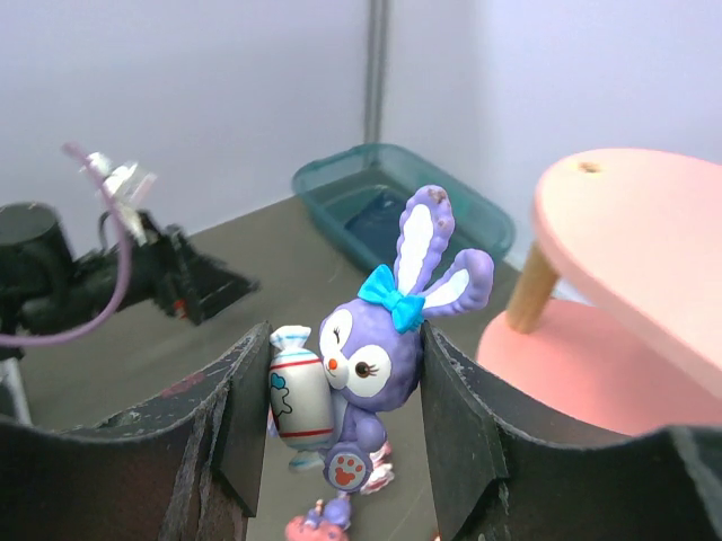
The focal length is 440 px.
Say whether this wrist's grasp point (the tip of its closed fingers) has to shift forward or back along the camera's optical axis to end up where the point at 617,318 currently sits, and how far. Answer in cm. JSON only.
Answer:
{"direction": "forward", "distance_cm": 7.0}

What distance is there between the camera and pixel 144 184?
41.7 cm

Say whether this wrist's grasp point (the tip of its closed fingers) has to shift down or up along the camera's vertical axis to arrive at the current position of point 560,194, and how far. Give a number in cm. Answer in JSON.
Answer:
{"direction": "up", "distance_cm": 7.0}

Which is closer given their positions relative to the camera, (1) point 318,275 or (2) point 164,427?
(2) point 164,427

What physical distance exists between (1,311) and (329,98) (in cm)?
66.4

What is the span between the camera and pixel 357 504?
47.7 centimetres

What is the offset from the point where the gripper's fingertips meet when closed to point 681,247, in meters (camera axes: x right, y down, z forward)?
(0.181, -0.035, 0.092)

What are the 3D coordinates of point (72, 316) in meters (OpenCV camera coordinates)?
(-0.259, 0.038, 0.393)

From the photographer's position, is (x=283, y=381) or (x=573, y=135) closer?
(x=283, y=381)

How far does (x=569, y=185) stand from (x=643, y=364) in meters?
0.21

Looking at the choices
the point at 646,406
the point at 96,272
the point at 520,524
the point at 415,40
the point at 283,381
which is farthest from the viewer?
the point at 415,40

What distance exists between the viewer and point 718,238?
248 millimetres

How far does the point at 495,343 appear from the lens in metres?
0.40

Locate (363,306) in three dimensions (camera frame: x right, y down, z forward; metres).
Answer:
(0.001, 0.009, 0.133)

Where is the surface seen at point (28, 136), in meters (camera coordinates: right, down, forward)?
(-0.453, -0.188, 0.596)

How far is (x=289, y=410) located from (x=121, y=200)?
345 millimetres

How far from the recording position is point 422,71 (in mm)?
793

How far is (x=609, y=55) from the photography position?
1.760ft

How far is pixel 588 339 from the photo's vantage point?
1.324ft

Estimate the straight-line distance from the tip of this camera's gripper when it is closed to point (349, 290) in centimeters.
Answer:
55.3

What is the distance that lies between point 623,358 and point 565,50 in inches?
16.43

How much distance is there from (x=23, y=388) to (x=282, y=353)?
60.2 centimetres

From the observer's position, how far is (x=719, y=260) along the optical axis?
235mm

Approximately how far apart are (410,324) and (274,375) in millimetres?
42

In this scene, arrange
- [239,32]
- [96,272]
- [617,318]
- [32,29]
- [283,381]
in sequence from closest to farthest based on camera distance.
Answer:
[283,381] < [617,318] < [96,272] < [32,29] < [239,32]

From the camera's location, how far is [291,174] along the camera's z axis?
0.91 metres

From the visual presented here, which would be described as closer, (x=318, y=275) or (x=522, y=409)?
(x=522, y=409)
